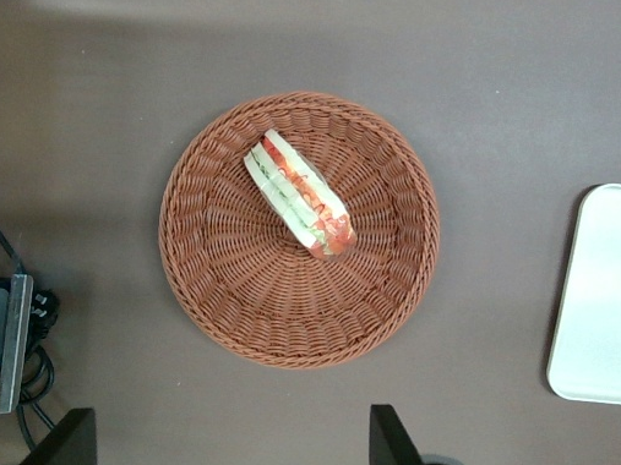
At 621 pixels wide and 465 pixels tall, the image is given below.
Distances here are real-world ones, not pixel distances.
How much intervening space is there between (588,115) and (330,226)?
1.151 feet

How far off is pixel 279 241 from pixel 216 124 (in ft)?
0.487

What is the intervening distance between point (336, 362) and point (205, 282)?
0.171 meters

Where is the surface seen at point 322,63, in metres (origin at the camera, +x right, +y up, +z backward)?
(0.013, 0.189, -0.525)

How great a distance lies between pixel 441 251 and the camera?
56.3 cm

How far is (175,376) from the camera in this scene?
1.883ft

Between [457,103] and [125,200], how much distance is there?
39.4 cm

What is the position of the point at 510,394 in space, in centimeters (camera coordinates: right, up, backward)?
(24.7, -20.1, -59.3)

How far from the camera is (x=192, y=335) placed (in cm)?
56.7

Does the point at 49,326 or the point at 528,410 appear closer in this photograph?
the point at 49,326

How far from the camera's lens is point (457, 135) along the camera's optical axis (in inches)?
21.38

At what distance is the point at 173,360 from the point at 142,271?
0.377 ft

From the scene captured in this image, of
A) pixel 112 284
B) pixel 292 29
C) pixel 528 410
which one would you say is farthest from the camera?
pixel 528 410

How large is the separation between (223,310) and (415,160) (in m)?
0.266

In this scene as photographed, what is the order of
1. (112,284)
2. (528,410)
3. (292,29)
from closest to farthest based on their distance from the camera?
(292,29)
(112,284)
(528,410)

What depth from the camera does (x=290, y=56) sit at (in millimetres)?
523

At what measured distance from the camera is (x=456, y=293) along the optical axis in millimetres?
571

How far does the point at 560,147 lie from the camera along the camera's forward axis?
54.9 cm

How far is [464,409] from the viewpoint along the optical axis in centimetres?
59.4

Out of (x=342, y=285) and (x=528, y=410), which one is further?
(x=528, y=410)

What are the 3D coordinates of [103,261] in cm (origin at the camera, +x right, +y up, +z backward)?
(-24.2, -3.4, -55.0)

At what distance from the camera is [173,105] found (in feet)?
1.726
